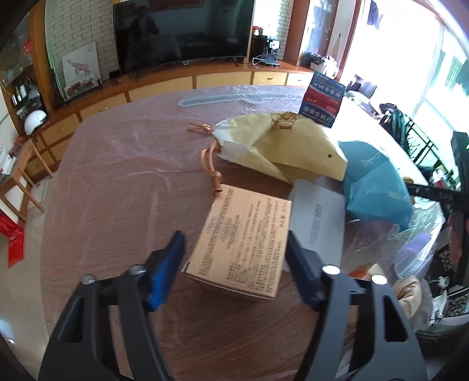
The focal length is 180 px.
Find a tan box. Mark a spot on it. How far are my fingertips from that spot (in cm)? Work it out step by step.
Where the fingertips would meet: pixel (232, 239), depth ≈ 13.1 cm
Tan box: pixel (238, 254), depth ≈ 8.8 cm
Forward = object depth − fingertip depth = 8.8 − 13.1 = -4.3 cm
Right of the fingertips ≈ 0.3 cm
Down from the fingertips ≈ -0.3 cm
Total distance = √(forward² + right² + down²) = √((-4.3)² + 0.3² + (-0.3)²) = 4.3 cm
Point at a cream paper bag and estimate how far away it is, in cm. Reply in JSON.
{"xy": [284, 146], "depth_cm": 14.4}
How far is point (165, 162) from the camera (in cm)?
18.3
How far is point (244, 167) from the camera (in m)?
0.187
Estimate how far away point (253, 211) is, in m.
0.104
